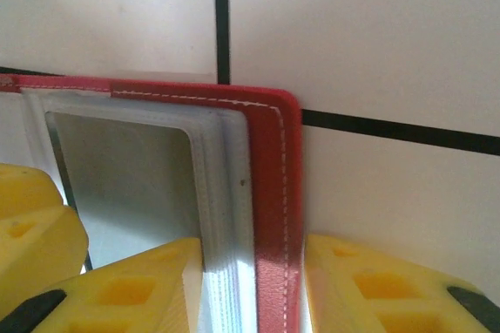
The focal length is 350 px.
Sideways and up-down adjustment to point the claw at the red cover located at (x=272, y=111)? Right 0.4cm, up 4.0cm
